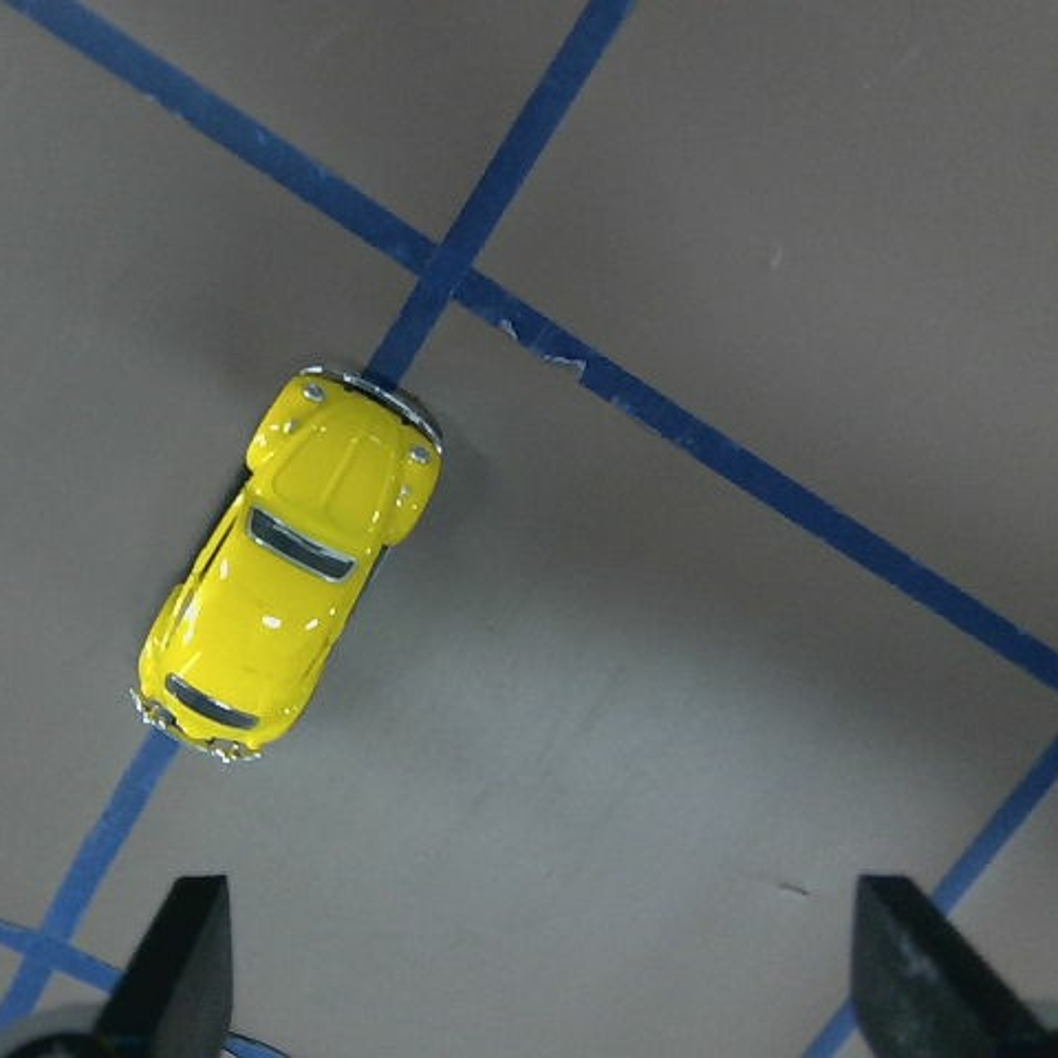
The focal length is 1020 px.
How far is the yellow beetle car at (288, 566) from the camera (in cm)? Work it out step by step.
Actual span ≈ 11.1 cm
Edges: (194, 743), (383, 389)
Apparent span = √((383 − 194)² + (743 − 389)²) = 401 px
Depth = focal length × actual span / apparent span = 1020 × 11.1 / 401 = 28.2 cm
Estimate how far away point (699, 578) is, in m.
0.30
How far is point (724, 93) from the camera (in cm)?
26.7
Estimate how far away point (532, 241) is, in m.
0.27
